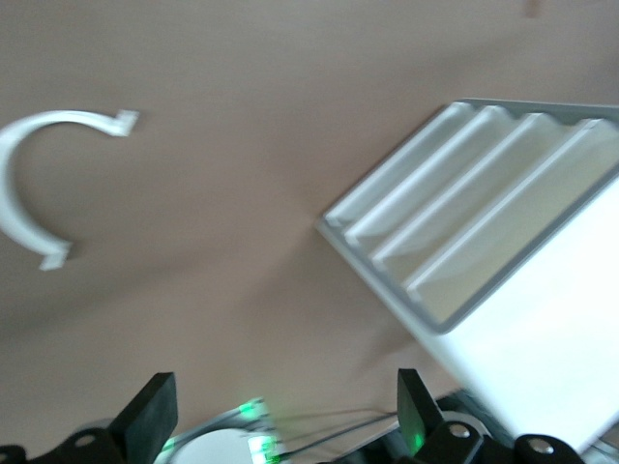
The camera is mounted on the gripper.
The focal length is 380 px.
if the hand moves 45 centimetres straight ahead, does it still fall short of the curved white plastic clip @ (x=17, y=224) nope
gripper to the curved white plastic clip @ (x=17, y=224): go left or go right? left
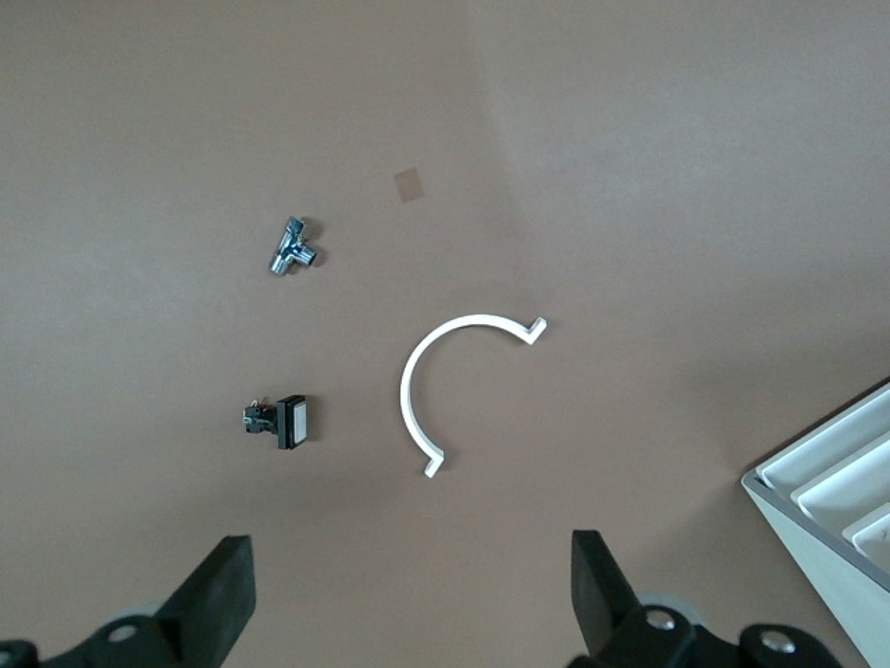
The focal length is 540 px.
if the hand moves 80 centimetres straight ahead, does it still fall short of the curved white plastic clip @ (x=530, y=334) nope
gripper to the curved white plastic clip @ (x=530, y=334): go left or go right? right
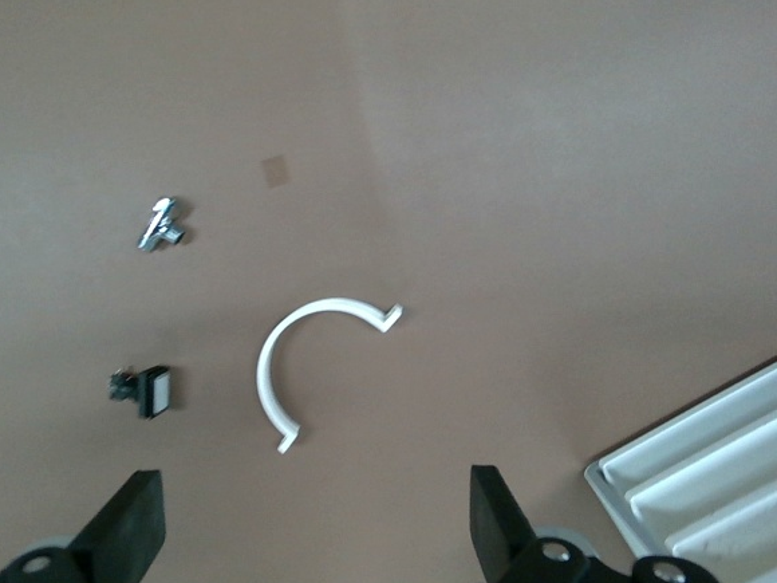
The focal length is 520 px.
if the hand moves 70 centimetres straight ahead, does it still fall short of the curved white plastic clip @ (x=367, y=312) nope
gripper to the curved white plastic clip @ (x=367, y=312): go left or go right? right
